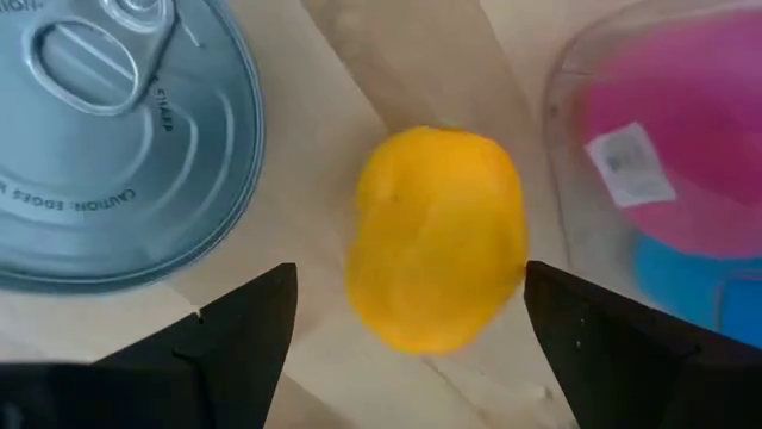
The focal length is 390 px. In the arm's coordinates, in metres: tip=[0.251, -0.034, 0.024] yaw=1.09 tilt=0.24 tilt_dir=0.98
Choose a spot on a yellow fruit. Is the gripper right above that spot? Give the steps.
Yellow fruit: pixel (439, 238)
Spot straight below the gripper: (415, 277)
Error right in the image ≈ 0.003 m
Error up in the image ≈ 0.015 m
Image right, in the arm's axes = (cos(yaw), sin(yaw)) = (cos(1.09), sin(1.09)) = (0.462, 0.887)
Image up, in the arm's axes = (-sin(yaw), cos(yaw)) = (-0.887, 0.462)
Move = error right · image right + error up · image up = 0.003 · (0.462, 0.887) + 0.015 · (-0.887, 0.462) = (-0.012, 0.010) m
Target = tip + move = (0.251, -0.034) + (-0.012, 0.010) = (0.239, -0.024) m
Distance to move = √((-0.012)² + 0.010²) = 0.016 m
Lined up (within 0.02 m)? 0.016 < 0.02, so yes
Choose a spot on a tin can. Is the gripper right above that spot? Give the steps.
Tin can: pixel (113, 142)
Spot straight below the gripper: (415, 277)
Error right in the image ≈ -0.070 m
Error up in the image ≈ 0.040 m
Image right, in the arm's axes = (cos(yaw), sin(yaw)) = (cos(1.09), sin(1.09)) = (0.462, 0.887)
Image up, in the arm's axes = (-sin(yaw), cos(yaw)) = (-0.887, 0.462)
Move = error right · image right + error up · image up = -0.070 · (0.462, 0.887) + 0.040 · (-0.887, 0.462) = (-0.068, -0.044) m
Target = tip + move = (0.251, -0.034) + (-0.068, -0.044) = (0.183, -0.078) m
Distance to move = √((-0.068)² + (-0.044)²) = 0.081 m
Lined up (within 0.02 m)? 0.081 ≥ 0.02, so no
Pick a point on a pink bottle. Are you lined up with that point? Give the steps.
Pink bottle: pixel (667, 155)
Spot straight below the gripper: (415, 277)
Error right in the image ≈ 0.081 m
Error up in the image ≈ 0.031 m
Image right, in the arm's axes = (cos(yaw), sin(yaw)) = (cos(1.09), sin(1.09)) = (0.462, 0.887)
Image up, in the arm's axes = (-sin(yaw), cos(yaw)) = (-0.887, 0.462)
Move = error right · image right + error up · image up = 0.081 · (0.462, 0.887) + 0.031 · (-0.887, 0.462) = (0.010, 0.086) m
Target = tip + move = (0.251, -0.034) + (0.010, 0.086) = (0.261, 0.052) m
Distance to move = √(0.010² + 0.086²) = 0.087 m
Lined up (within 0.02 m)? 0.087 ≥ 0.02, so no
